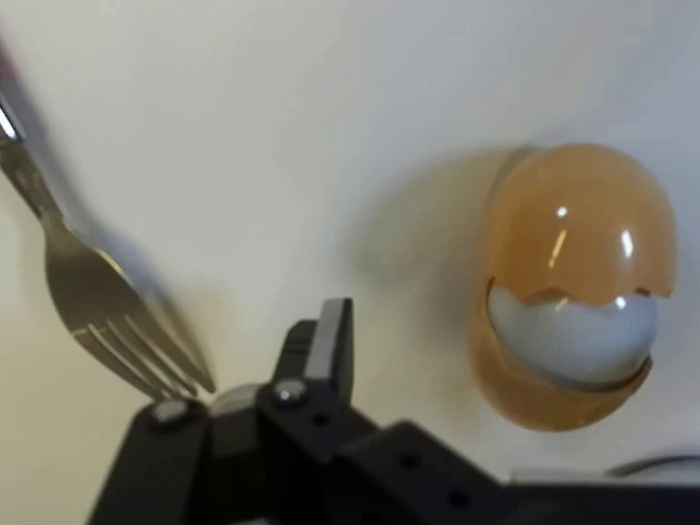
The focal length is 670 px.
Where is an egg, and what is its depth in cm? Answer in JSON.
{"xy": [585, 216], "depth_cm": 14.1}
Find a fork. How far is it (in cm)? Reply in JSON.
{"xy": [97, 293], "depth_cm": 18.4}
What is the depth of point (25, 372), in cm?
21.2
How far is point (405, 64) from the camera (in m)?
0.156
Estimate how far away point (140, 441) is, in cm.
10.1
